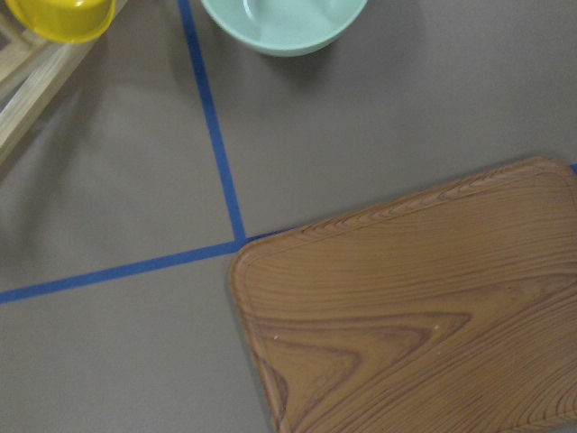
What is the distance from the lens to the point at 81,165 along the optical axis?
365 millimetres

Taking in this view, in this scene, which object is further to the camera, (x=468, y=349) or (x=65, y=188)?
(x=65, y=188)

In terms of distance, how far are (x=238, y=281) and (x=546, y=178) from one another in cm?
26.8

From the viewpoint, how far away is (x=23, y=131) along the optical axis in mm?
359

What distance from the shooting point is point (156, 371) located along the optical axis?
35.8 centimetres

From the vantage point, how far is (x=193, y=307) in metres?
0.359

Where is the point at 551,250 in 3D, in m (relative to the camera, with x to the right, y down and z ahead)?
(0.215, 0.026, 0.343)

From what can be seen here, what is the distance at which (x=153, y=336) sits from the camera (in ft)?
1.178

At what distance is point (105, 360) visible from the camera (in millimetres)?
360

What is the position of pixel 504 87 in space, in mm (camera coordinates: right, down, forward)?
(183, -112, 355)

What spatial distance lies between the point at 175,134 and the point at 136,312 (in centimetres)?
15.7

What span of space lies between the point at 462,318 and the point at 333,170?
16.3 centimetres

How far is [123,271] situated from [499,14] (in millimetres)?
390

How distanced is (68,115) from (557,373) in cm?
46.5

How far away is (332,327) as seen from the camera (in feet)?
1.131

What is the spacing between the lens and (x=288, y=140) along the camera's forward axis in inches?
14.18

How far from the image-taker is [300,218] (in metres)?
0.358

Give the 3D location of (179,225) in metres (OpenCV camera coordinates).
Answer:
(-0.094, 0.005, 0.361)

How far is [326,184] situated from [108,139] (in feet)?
0.634
